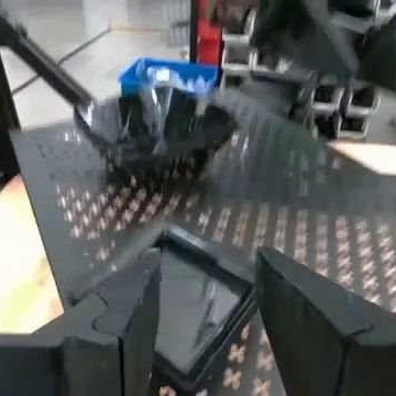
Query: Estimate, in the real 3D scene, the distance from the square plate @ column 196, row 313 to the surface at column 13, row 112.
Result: about 0.421 m
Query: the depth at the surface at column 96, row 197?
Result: about 0.230 m
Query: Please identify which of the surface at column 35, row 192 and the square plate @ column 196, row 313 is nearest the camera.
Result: the square plate @ column 196, row 313
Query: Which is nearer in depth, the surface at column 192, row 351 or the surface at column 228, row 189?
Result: the surface at column 192, row 351
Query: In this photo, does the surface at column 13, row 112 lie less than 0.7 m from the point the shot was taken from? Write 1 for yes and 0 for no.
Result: 1
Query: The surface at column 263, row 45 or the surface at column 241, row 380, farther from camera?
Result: the surface at column 263, row 45
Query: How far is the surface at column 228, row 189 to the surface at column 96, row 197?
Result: about 0.089 m
